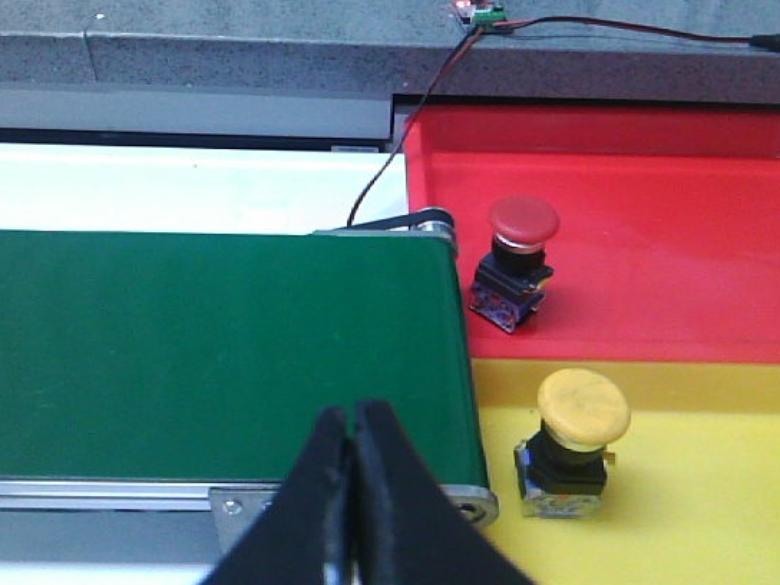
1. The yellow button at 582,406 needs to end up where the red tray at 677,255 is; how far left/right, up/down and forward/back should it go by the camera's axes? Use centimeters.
right: 12.3cm / up: 6.6cm / forward: 18.4cm
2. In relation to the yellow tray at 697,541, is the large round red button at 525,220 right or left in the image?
left
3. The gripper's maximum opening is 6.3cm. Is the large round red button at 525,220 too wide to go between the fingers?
no
